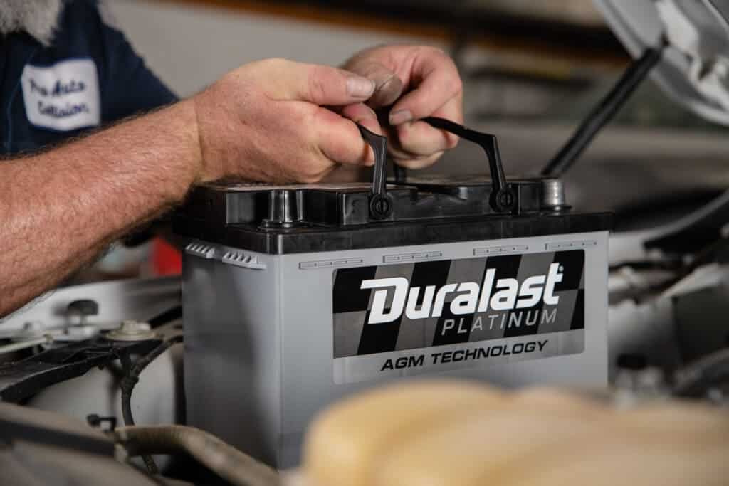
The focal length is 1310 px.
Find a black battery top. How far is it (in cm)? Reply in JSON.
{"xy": [382, 210], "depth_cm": 98.7}
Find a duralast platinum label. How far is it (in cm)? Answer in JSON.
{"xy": [457, 313], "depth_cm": 101.3}
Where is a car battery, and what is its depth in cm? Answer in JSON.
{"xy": [382, 294], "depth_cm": 98.0}
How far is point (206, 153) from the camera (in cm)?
114.7
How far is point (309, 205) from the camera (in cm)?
100.1
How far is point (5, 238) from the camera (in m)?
1.075
